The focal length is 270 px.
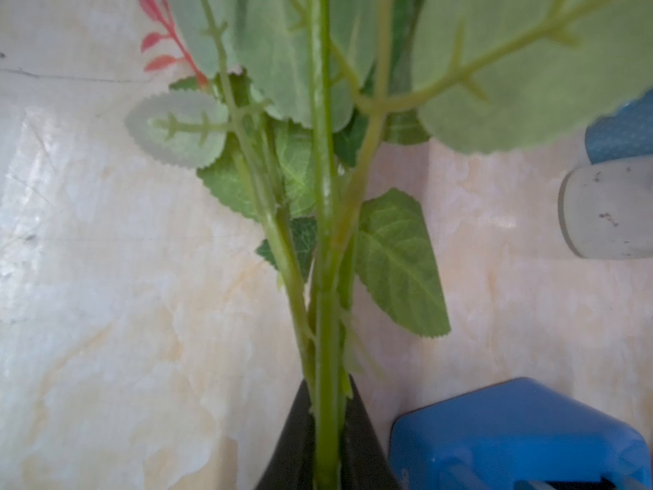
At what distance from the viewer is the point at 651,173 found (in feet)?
0.518

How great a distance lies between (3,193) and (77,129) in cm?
2.8

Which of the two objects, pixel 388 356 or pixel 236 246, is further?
pixel 388 356

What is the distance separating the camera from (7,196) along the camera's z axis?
8.6cm

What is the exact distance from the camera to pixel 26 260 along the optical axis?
0.286 feet

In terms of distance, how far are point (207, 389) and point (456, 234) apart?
0.470 feet

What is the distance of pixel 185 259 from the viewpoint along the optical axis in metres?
0.104

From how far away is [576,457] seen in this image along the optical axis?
0.120 metres

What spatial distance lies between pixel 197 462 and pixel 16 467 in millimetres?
51

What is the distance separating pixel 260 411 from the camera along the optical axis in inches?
4.43

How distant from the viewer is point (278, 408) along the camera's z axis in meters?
0.115

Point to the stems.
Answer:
[325,297]

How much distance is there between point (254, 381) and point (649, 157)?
250 millimetres

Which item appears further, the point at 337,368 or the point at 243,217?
the point at 243,217

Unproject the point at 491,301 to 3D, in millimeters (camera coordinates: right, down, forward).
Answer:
(100, 32, 167)

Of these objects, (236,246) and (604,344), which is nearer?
(236,246)

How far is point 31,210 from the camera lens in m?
0.088

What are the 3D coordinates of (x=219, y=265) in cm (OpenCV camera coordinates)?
(-4.2, 0.7, 10.9)
